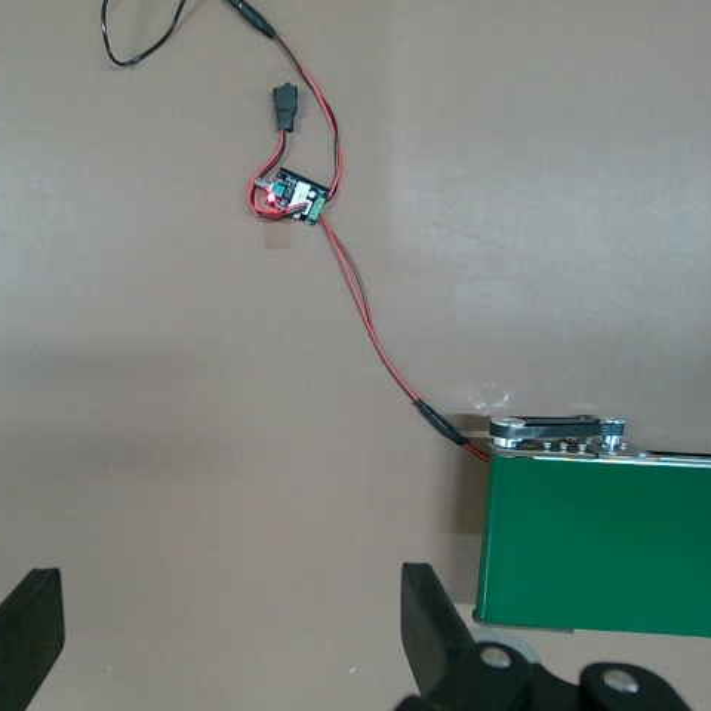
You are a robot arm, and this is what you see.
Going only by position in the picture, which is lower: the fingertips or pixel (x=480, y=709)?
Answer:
Pixel (x=480, y=709)
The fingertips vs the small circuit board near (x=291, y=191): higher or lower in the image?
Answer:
Lower
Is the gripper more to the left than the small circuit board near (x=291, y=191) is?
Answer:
Yes
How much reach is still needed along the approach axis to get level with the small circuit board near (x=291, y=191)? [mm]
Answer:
358
